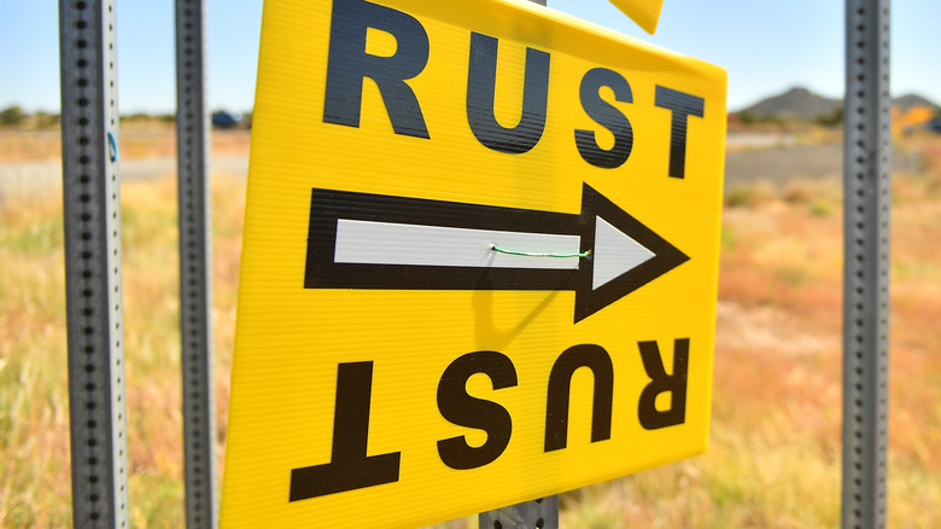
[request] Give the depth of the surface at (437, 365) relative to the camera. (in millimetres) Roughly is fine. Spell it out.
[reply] six hundred forty-four millimetres
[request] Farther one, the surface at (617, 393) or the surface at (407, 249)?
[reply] the surface at (617, 393)
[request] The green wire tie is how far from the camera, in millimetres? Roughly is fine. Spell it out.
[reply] six hundred eighty-seven millimetres
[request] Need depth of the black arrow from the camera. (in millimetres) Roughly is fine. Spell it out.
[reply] six hundred fifty-three millimetres
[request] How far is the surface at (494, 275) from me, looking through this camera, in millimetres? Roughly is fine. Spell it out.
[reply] six hundred sixty-seven millimetres
